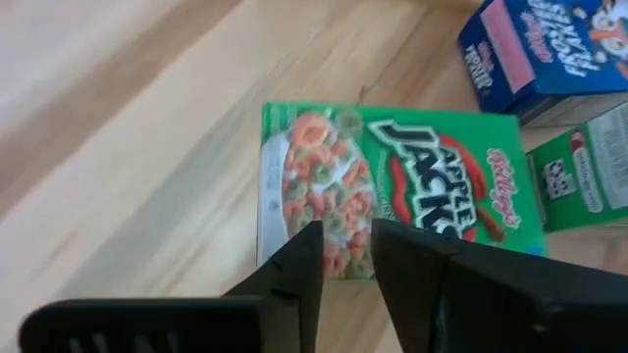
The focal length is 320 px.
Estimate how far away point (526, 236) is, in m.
0.138
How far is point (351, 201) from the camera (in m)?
0.131
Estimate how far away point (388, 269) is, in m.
0.084
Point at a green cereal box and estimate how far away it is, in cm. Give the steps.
Position in the image: (422, 168)
Edges: (260, 188), (534, 199)
Apparent span = √((534 − 260)² + (199 − 188)²) = 274 px
Physical span ≈ 12.3 cm
Depth = focal length × physical span ÷ apparent span = 320 × 12.3 ÷ 274 = 14.4 cm
